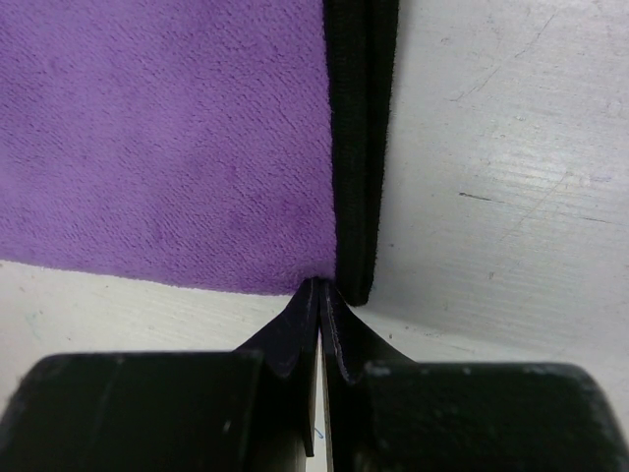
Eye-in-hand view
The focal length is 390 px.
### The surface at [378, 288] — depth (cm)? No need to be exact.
15 cm

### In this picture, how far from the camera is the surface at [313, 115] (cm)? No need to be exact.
12 cm

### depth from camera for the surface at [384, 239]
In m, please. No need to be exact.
0.14 m

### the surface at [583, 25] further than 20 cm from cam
nope

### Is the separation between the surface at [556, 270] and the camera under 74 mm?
nope

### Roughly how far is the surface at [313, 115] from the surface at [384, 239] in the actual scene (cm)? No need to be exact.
5 cm

